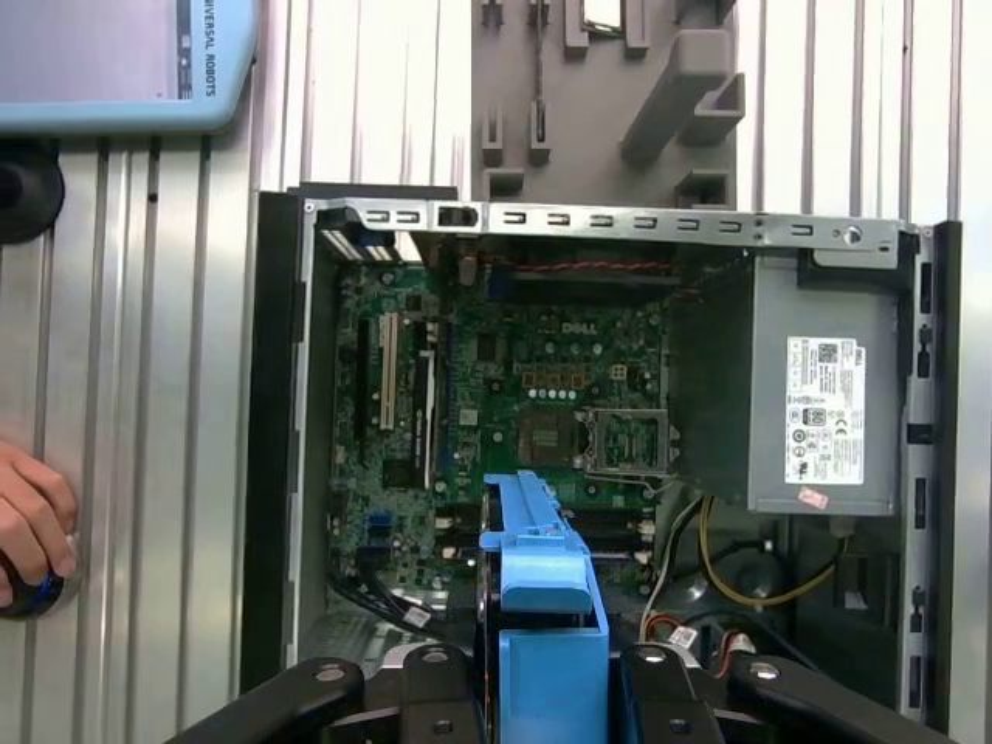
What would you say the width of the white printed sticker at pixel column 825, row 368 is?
about 0.042m
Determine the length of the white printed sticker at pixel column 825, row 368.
about 0.076m
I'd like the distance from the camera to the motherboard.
about 0.463m
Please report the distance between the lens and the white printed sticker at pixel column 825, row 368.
about 0.325m
